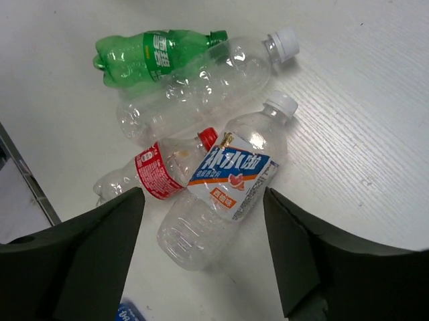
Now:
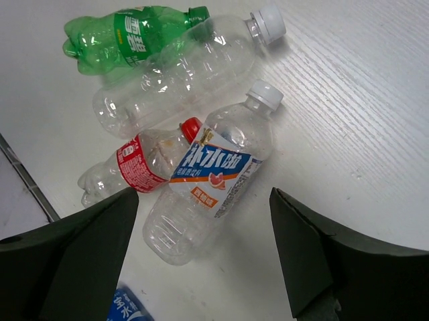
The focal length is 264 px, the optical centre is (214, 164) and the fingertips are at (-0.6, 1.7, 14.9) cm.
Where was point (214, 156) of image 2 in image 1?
[234, 158]
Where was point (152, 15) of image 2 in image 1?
[176, 36]
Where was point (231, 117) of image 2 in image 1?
[251, 122]
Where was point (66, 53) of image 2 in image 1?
[95, 65]
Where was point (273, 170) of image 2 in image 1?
[287, 178]
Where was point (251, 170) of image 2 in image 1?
[269, 172]
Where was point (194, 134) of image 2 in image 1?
[212, 141]
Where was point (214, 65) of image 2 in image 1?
[233, 79]
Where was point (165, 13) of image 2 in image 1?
[189, 35]
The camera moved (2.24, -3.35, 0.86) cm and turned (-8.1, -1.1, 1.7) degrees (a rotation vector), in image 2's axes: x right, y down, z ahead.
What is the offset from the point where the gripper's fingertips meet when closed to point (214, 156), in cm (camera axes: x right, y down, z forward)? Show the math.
Match in image 1: (234, 158)
Lens distortion: small
Corrected for the turn = (234, 158) rotated by (8.1, 1.1, -1.7) degrees = (239, 120)
Shift in y = 120 - 156 = -36 px
Pixels from centre = 120 - 164 = -44 px
Depth = (focal length * move down - pixels from centre * move ahead) / shift = (264 * (-3.35) - (-44) * 0.86) / (-36) = (-884.4 - (-37.84)) / (-36) = -846.56 / (-36) = 23.5 cm
Right of the camera = (x - centre x) * depth / focal length = (214 - 214) * 23.5 / 264 = 0.0 cm
Down from the camera = (y - centre y) * depth / focal length = (156 - 164) * 23.5 / 264 = -0.7 cm
From the fingertips = (right, down, depth) - fingertips = (0.0, -0.7, 23.5) - (-0.6, 1.7, 14.9) = (0.6, -2.4, 8.6) cm
Would closing now pinch that exact spot? no
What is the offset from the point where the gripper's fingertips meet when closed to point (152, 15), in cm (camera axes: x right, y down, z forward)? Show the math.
Match in image 1: (176, 36)
Lens distortion: small
Corrected for the turn = (176, 36) rotated by (8.1, 1.1, -1.7) degrees = (174, -12)
Shift in y = -12 - 15 = -27 px
Pixels from centre = -12 - 164 = -176 px
Depth = (focal length * move down - pixels from centre * move ahead) / shift = (264 * (-3.35) - (-176) * 0.86) / (-27) = (-884.4 - (-151.36)) / (-27) = -733.04 / (-27) = 27.1 cm
Right of the camera ~ -6.5 cm
Down from the camera ~ -15.6 cm
From the fingertips = (right, down, depth) - fingertips = (-6.5, -15.6, 27.1) - (-0.6, 1.7, 14.9) = (-5.9, -17.3, 12.2) cm
Would closing now pinch that exact spot? no
